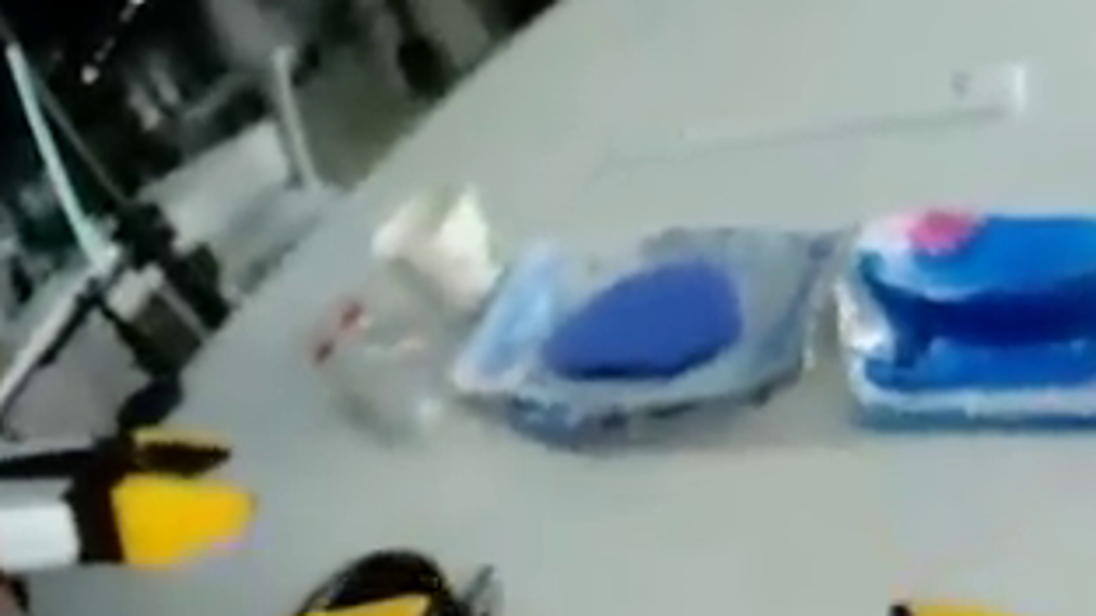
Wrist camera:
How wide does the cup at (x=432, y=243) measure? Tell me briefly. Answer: It measures about 0.056 m.
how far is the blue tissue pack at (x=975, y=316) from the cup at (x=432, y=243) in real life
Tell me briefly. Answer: I'd say 0.271 m.
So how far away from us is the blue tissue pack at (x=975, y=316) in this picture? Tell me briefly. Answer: Somewhere near 0.256 m.
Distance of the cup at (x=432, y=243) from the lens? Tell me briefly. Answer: Somewhere near 0.385 m.
